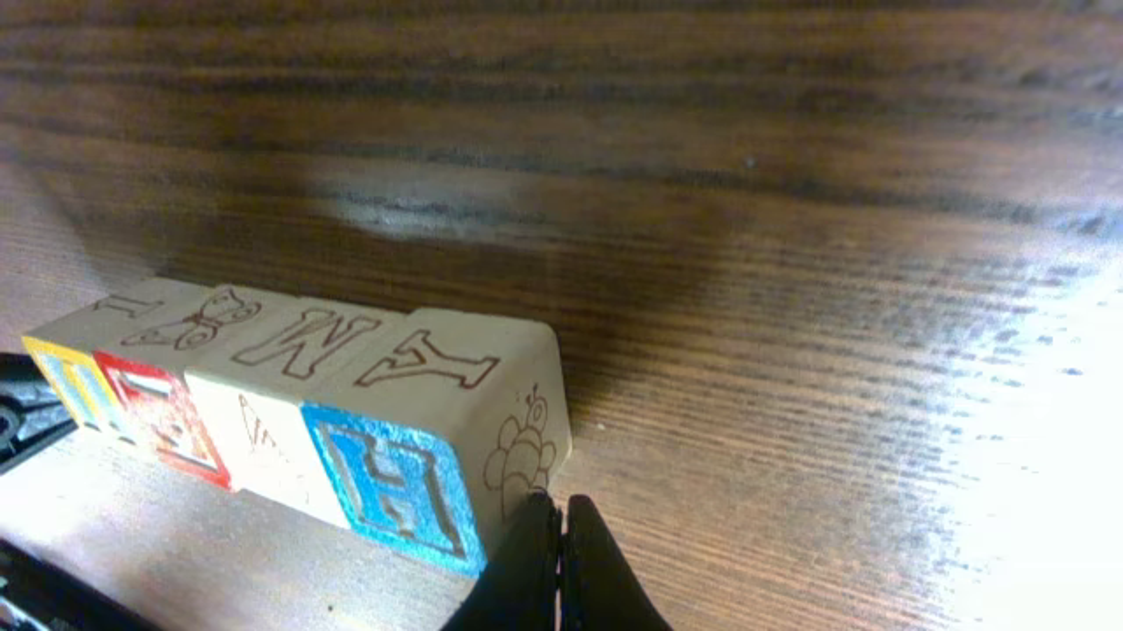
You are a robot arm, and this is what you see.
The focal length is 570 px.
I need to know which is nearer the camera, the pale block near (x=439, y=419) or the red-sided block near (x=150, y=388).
The pale block is nearer.

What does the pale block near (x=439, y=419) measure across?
Best guess: 3.6 centimetres.

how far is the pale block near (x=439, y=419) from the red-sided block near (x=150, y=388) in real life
roughly 7.1 centimetres

